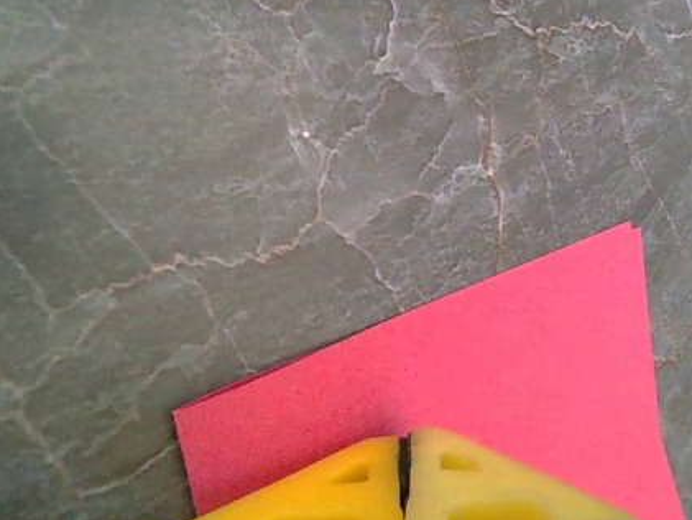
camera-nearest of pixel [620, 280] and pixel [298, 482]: pixel [298, 482]
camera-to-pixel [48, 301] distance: 7.1 cm
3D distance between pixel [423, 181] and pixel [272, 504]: 4.9 cm
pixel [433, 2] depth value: 9.5 cm
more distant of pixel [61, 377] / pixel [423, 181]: pixel [423, 181]
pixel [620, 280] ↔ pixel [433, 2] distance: 6.6 cm
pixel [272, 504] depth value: 7.4 cm
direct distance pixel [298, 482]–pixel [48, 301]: 3.4 cm
